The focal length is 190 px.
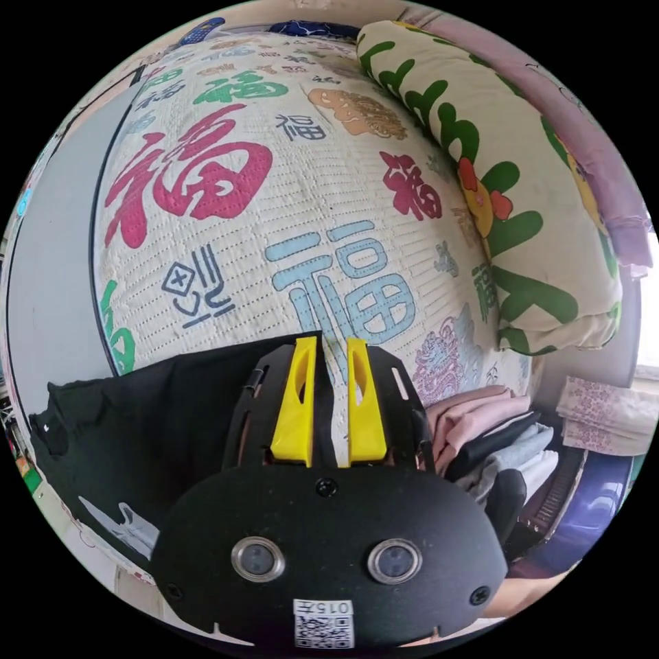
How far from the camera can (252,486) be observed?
4.4 centimetres

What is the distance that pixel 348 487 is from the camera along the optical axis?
4.6cm

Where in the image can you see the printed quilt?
(274, 206)

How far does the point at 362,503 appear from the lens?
41mm

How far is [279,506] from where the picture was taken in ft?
0.13

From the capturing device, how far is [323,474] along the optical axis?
4.9 centimetres

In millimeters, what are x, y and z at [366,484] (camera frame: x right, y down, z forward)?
(9, 43, 46)

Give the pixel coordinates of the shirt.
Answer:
[158, 425]

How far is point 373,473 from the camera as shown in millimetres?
49

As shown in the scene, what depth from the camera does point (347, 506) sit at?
41 millimetres

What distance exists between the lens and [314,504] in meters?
0.04

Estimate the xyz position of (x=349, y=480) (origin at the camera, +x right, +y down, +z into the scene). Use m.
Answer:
(0.004, 0.042, 0.047)

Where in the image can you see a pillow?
(494, 193)
